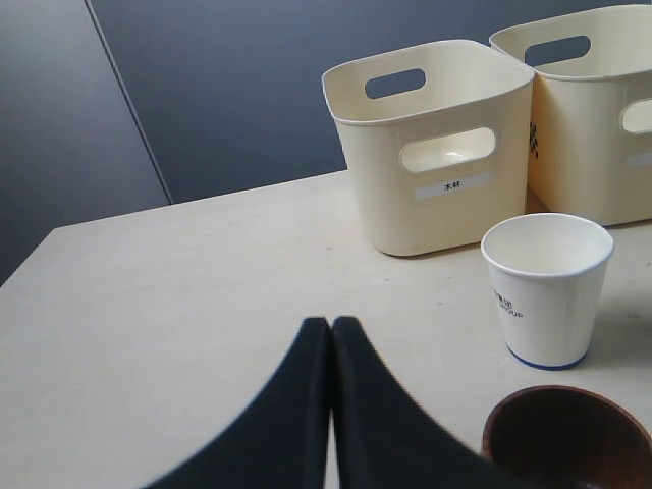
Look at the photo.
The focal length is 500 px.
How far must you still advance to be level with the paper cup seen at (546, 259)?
24.0 cm
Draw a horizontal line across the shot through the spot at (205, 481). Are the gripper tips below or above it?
Above
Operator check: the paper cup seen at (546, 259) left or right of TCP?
Right
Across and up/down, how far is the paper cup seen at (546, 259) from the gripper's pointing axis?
Right: 16.3 cm, then down: 8.6 cm
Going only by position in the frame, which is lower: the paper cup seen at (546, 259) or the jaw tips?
The jaw tips
